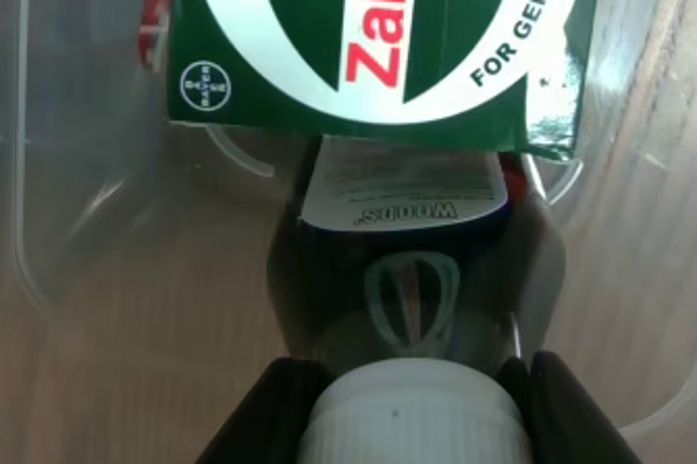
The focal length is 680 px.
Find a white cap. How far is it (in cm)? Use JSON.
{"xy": [417, 444], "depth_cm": 7.1}
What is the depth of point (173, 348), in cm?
19.8
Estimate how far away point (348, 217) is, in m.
0.105
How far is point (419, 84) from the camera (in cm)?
10.0
